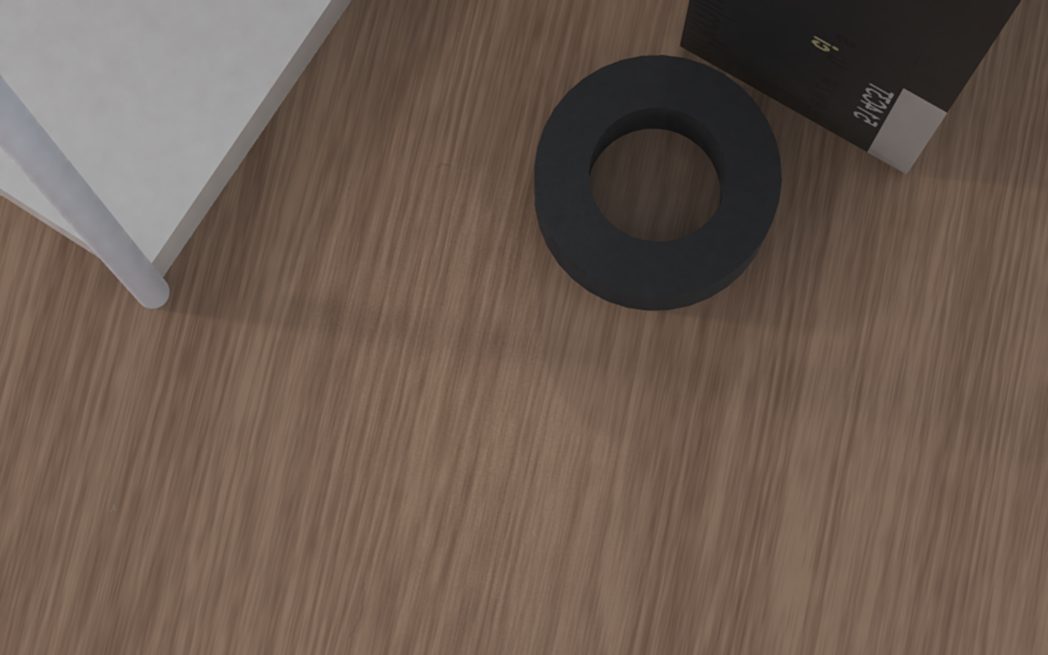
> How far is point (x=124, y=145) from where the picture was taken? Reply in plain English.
Maybe 21.3 inches.
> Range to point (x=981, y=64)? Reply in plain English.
I'd estimate 22.1 inches.
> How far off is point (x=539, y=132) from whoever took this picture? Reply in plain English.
I'd estimate 22.0 inches.
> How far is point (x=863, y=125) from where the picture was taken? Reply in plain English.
It's 21.2 inches away.
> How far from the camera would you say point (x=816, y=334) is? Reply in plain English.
About 21.6 inches.
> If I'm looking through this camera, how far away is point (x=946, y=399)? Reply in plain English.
Depth: 21.5 inches.
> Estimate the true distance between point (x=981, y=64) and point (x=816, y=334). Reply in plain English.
About 3.1 inches.
